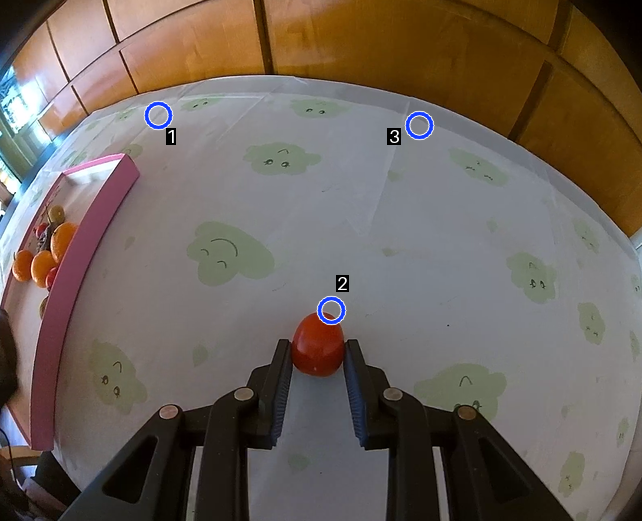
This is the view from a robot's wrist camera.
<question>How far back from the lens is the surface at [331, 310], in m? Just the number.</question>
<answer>0.140</answer>
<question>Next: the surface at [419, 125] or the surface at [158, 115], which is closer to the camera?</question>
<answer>surface at [419, 125]</answer>
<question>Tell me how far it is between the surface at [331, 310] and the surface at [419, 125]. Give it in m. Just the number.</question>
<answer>0.223</answer>
